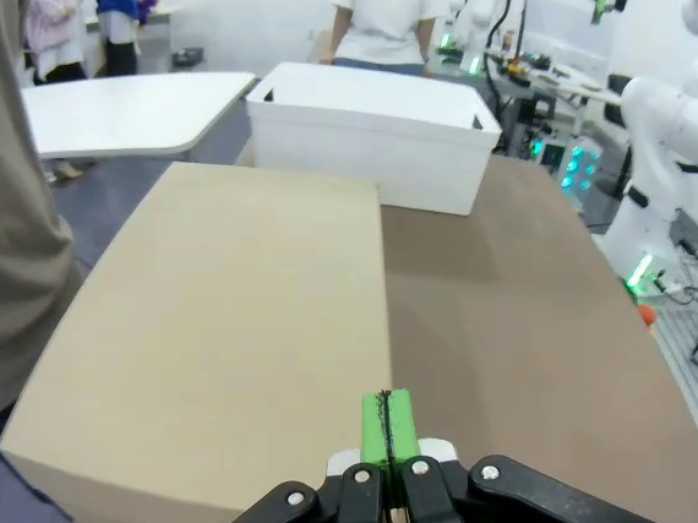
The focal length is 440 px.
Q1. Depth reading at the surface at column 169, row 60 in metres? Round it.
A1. 3.3 m

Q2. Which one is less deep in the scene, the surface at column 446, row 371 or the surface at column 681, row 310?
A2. The surface at column 446, row 371

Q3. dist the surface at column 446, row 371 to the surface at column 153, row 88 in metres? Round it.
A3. 1.2 m

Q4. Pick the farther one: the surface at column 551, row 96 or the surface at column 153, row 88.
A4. The surface at column 551, row 96

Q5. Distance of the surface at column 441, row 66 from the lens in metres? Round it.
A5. 2.6 m

